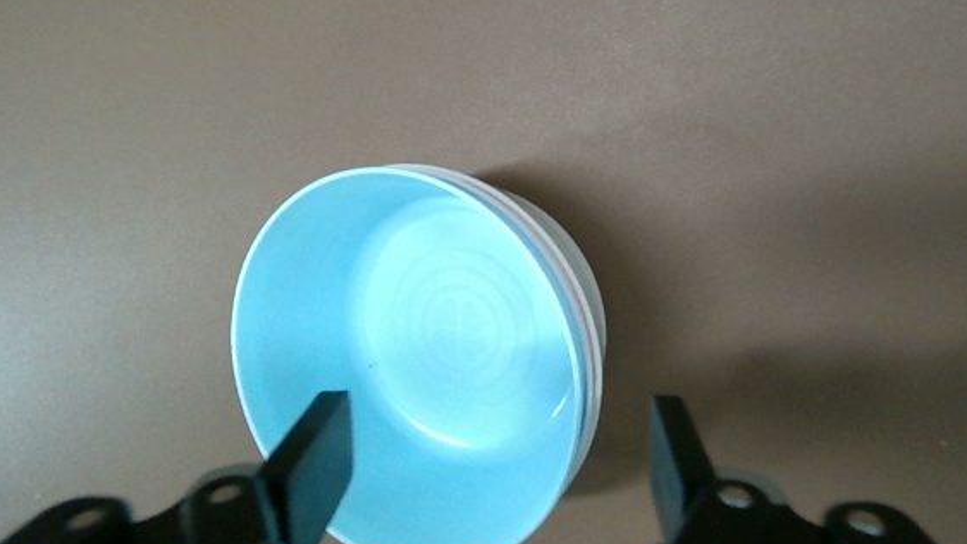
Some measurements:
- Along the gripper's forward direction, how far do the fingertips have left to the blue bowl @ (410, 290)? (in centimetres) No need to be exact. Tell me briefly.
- 8 cm along the approach axis.
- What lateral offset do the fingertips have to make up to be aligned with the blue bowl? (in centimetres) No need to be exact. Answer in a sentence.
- I'd say 4 cm to the left.
